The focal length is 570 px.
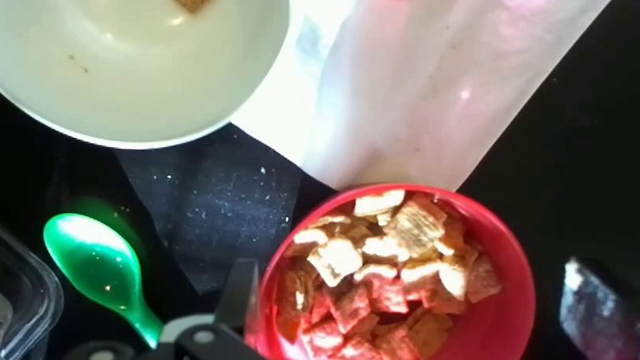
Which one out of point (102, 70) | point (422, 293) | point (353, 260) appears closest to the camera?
point (102, 70)

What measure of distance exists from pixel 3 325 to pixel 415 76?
217 millimetres

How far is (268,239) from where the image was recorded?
27.4 centimetres

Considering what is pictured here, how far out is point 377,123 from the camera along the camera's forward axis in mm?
260

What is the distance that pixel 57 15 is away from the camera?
0.216 meters

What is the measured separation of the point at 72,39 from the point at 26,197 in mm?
83

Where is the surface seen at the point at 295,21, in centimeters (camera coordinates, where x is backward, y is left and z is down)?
(-24.4, 1.0, -6.6)

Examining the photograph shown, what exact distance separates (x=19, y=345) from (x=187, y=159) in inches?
4.78

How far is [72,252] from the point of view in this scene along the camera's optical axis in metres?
0.257

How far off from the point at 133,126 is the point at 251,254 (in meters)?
0.101

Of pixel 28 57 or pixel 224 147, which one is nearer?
pixel 28 57

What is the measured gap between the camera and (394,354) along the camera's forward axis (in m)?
0.278

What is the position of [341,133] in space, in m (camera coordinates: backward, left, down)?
(-0.258, -0.010, -0.020)

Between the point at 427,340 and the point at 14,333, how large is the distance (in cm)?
19.7

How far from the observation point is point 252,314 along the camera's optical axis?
0.133 metres

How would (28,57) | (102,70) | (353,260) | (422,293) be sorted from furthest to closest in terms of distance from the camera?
(422,293) > (353,260) > (102,70) > (28,57)

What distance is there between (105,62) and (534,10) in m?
0.180

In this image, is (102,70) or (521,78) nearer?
(102,70)

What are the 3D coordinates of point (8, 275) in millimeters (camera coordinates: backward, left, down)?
(-263, 145, 45)

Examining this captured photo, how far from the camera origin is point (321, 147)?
0.260 m

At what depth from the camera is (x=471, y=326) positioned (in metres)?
0.274

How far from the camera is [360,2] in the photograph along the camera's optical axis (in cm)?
24.6

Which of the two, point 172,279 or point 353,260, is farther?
point 172,279
